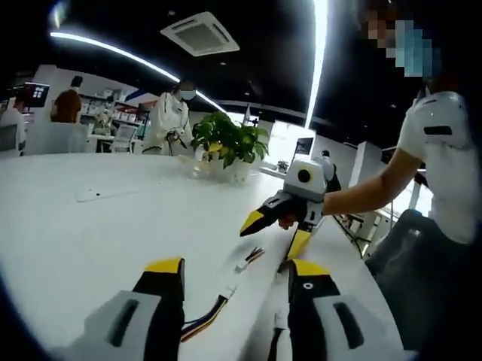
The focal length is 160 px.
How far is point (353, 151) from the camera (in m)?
4.619
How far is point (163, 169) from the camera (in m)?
0.657
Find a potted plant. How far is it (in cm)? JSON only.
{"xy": [233, 146], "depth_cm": 67.1}
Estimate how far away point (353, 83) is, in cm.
204.5
